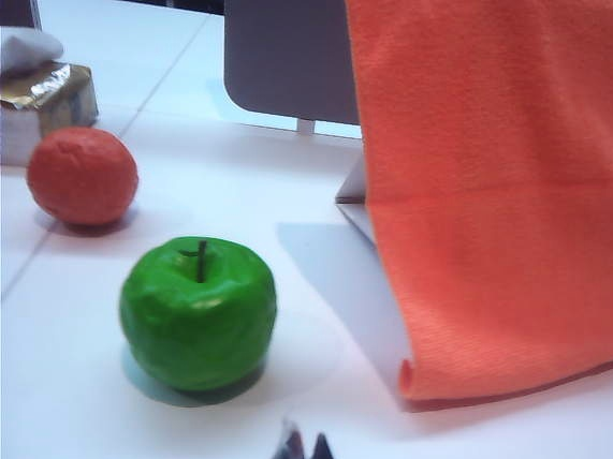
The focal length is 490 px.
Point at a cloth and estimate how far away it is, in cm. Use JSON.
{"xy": [523, 122], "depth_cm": 28.1}
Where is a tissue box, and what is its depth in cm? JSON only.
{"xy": [44, 101], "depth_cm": 42.9}
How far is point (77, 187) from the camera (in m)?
0.34
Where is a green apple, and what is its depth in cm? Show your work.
Pixel: (199, 297)
Opposite edges: (120, 314), (275, 314)
Size in the image = 275 − 120 = 155 px
Physical size ≈ 7.5 cm
Depth = focal length × physical size / size in the image = 490 × 7.5 / 155 = 23.7 cm
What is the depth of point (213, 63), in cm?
81.8
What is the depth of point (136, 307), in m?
0.23
